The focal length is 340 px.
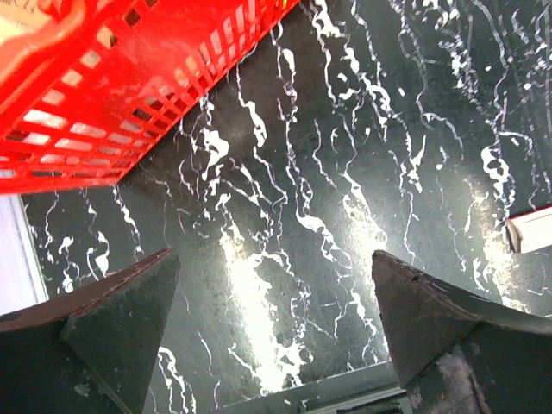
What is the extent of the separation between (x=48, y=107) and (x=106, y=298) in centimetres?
15.7

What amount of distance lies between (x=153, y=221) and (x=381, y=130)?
281 mm

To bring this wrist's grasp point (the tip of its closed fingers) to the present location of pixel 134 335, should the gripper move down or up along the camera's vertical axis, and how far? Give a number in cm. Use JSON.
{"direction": "down", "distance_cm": 2.0}

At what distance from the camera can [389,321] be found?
0.125 metres

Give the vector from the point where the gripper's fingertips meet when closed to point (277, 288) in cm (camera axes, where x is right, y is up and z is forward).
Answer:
(0.2, -7.0, 23.4)

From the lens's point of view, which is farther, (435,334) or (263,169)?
(263,169)

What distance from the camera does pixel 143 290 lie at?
110 millimetres

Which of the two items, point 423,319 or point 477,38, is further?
point 477,38

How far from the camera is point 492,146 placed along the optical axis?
37.9 centimetres

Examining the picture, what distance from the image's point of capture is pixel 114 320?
91mm

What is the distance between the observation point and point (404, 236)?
38.1cm

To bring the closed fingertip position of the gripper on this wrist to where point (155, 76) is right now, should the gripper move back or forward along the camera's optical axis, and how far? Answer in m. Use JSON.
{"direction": "forward", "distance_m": 0.111}

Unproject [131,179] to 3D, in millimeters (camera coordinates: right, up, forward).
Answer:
(-169, 35, 388)

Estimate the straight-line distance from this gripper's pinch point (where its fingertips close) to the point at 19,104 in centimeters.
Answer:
13.9

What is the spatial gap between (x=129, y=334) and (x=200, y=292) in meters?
0.293

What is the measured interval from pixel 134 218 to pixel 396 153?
1.013 feet

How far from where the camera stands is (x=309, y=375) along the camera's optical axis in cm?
38.1

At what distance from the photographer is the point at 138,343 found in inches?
4.22

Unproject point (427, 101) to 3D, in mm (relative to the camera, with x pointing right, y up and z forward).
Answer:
(172, 124, 382)

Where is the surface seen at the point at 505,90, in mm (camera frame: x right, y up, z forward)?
(261, 137, 380)

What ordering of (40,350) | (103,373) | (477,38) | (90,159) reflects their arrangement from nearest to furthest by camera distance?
(40,350) < (103,373) < (90,159) < (477,38)

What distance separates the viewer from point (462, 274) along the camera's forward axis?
37.9 centimetres

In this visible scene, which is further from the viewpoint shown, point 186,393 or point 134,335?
point 186,393

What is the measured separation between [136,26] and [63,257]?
0.301 meters

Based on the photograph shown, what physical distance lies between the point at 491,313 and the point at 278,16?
0.373m

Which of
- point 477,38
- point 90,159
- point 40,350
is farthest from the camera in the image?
point 477,38

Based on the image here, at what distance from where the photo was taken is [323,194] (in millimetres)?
383
